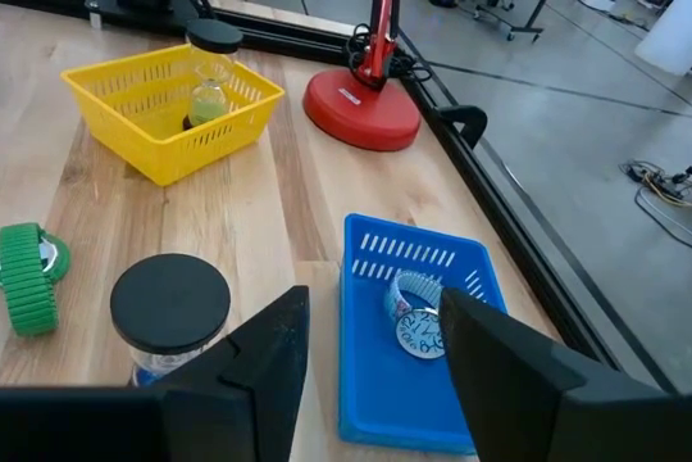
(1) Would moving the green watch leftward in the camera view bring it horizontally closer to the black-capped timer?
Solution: no
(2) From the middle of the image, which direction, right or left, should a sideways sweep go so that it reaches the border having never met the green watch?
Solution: right
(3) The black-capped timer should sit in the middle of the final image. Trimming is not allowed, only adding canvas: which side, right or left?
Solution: left
